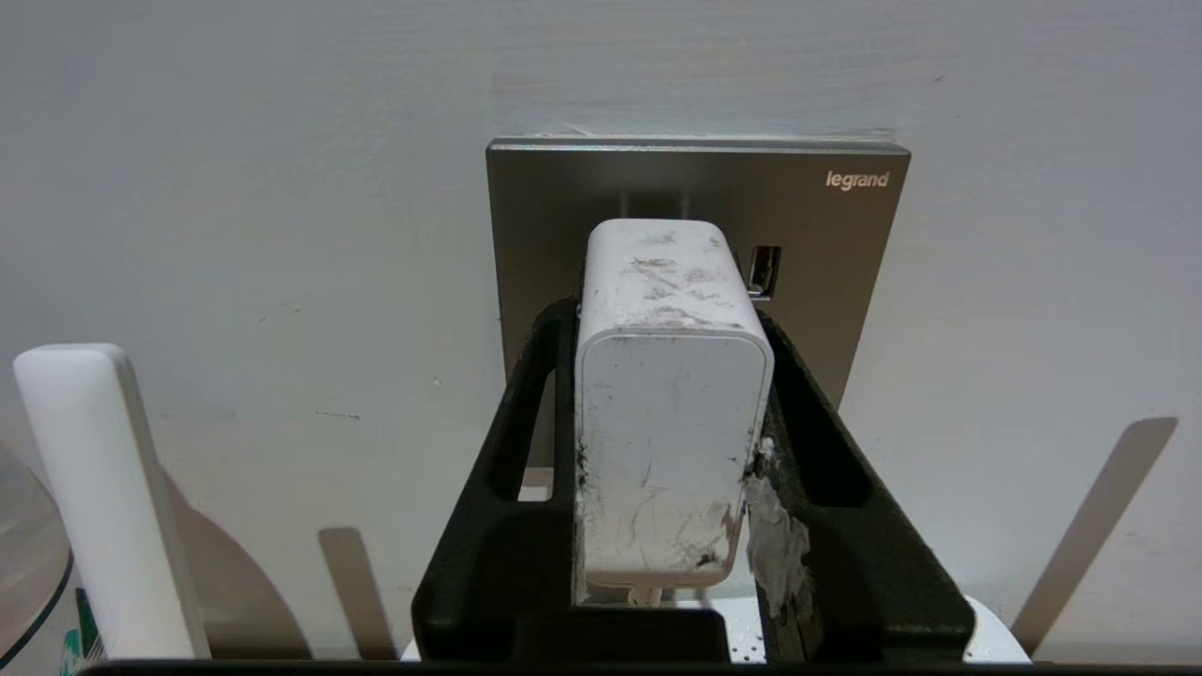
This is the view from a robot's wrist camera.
In image terms, the vertical direction the adapter must move to reach the grey wall socket is up.
toward the adapter, the camera-relative depth direction for the grey wall socket: closer
For it to be horizontally centred in the picture, the grey wall socket would have to travel to the left.
